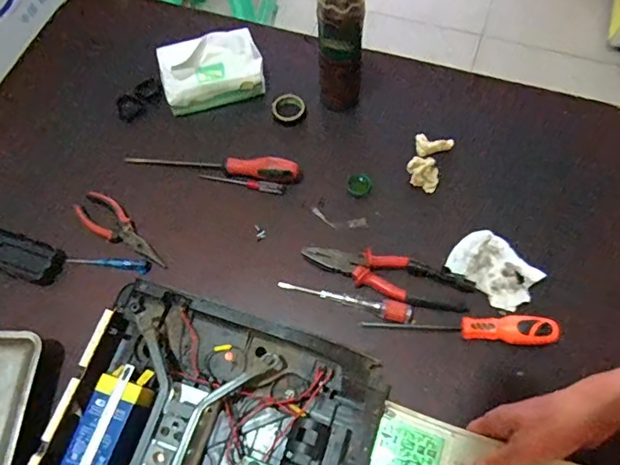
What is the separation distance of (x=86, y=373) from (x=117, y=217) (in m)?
0.212

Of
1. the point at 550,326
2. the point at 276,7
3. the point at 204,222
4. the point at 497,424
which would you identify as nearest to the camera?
the point at 497,424

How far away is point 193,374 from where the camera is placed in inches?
21.41

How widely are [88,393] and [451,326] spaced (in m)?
0.419

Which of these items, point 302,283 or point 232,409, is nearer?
point 232,409

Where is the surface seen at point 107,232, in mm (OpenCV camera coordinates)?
(-269, 0, 647)

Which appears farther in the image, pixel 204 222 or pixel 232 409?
pixel 204 222

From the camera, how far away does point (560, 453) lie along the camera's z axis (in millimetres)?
435

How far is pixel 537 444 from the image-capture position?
440 millimetres

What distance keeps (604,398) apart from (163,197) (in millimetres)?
553

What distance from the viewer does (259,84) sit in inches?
28.22

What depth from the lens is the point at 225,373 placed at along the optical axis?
0.539m

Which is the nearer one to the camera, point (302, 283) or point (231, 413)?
point (231, 413)

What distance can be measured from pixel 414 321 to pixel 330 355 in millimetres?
116

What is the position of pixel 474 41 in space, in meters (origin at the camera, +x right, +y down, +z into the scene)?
(0.541, -0.627, 1.600)

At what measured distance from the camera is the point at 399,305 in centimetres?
58.9

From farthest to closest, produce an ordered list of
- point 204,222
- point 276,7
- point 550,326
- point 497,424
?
1. point 276,7
2. point 204,222
3. point 550,326
4. point 497,424

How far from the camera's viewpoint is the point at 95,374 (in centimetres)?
54.1

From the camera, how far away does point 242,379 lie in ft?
1.670

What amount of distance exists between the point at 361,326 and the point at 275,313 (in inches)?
4.22

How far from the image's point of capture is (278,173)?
0.653m

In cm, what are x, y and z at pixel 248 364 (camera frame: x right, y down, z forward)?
(-6.8, 14.7, 54.4)

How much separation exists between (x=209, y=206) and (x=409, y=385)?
0.343m
